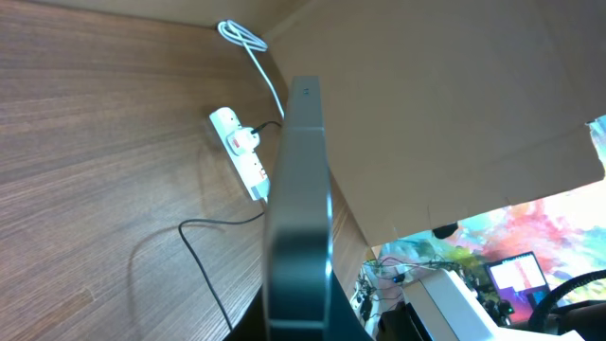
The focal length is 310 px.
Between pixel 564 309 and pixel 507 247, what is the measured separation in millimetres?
2481

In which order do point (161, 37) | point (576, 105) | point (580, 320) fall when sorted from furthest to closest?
point (576, 105)
point (161, 37)
point (580, 320)

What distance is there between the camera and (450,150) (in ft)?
2.789

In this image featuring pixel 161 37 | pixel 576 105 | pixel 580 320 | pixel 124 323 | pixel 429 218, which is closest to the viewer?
pixel 580 320

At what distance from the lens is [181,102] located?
58.6 cm

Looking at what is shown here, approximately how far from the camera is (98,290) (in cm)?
36.1

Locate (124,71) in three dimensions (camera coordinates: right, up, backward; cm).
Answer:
(-29.7, 16.6, -50.6)

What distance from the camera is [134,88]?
509 mm

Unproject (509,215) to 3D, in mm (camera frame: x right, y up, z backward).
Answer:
(1465, -311, -2158)

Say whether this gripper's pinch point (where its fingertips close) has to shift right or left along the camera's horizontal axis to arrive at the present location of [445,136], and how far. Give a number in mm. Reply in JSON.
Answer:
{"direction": "right", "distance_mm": 393}

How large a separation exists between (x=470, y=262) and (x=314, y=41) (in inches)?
83.64

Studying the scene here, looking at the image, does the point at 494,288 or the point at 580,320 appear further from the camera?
the point at 494,288

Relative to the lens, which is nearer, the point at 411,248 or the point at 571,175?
the point at 571,175

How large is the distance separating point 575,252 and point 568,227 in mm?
183

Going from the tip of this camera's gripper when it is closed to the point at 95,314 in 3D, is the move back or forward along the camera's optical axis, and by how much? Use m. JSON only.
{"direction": "forward", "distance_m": 0.254}

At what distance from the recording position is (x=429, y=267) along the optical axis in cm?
238.0

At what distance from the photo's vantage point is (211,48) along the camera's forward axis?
0.729 meters

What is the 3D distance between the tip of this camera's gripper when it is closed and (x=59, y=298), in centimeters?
36.7

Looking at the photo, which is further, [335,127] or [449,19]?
[335,127]

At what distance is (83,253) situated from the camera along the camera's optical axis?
0.363m

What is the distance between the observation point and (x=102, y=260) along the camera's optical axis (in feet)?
1.233

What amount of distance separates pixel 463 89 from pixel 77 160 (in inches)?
32.89

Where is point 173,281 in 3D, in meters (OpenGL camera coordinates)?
(-0.187, -0.159, -0.440)

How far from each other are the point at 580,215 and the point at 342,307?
8.771 feet

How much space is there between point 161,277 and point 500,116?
2.749 feet

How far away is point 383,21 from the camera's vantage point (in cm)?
80.7

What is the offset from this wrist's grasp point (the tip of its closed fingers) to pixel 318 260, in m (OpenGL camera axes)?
(0.004, 0.018, 0.041)
